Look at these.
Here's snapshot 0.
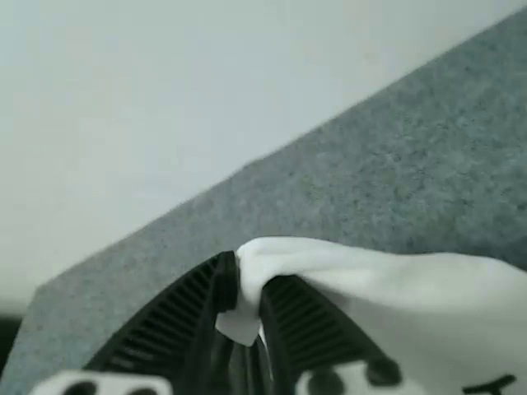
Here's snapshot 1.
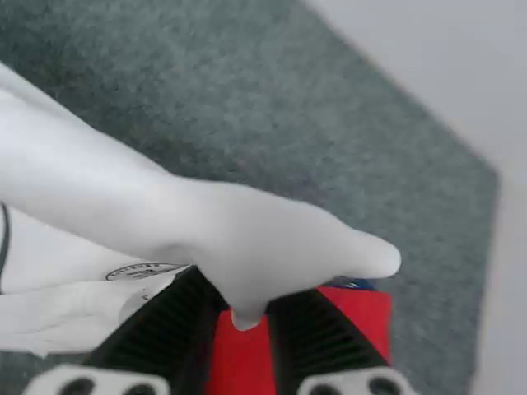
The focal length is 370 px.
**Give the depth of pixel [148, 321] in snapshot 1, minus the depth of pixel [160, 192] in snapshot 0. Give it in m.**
-0.366 m

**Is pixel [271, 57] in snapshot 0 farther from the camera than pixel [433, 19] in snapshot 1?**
no

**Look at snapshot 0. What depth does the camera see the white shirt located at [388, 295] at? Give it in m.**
0.132 m

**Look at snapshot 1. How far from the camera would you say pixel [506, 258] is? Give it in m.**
0.551 m

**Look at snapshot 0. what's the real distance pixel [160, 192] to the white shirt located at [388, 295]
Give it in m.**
0.370 m

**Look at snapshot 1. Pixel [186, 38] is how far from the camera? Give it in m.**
0.361 m

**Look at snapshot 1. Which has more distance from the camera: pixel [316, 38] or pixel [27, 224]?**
pixel [316, 38]

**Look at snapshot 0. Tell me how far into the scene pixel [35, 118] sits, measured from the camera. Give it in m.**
0.377 m

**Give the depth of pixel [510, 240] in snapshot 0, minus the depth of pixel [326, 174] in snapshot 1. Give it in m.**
-0.188 m

